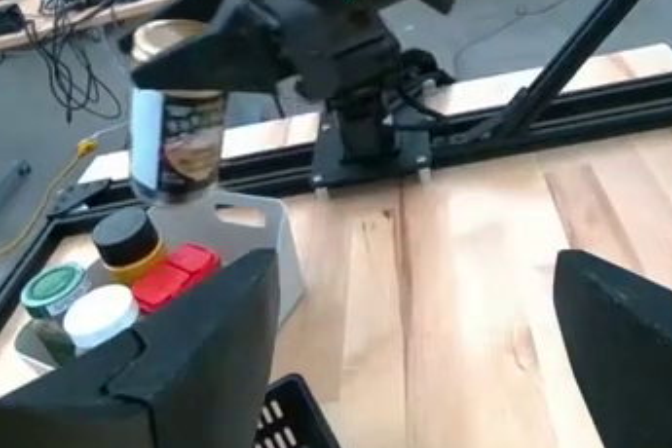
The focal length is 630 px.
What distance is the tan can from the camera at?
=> Roughly 373 mm.
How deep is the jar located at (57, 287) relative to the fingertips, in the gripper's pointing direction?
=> Roughly 286 mm.
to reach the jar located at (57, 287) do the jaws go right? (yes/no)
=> No.
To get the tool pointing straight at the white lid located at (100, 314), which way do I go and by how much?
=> Left 177 mm, down 164 mm.
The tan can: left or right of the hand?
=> Left.
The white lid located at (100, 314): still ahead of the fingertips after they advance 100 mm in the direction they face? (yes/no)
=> Yes.
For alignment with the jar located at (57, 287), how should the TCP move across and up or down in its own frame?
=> Left 224 mm, down 168 mm.
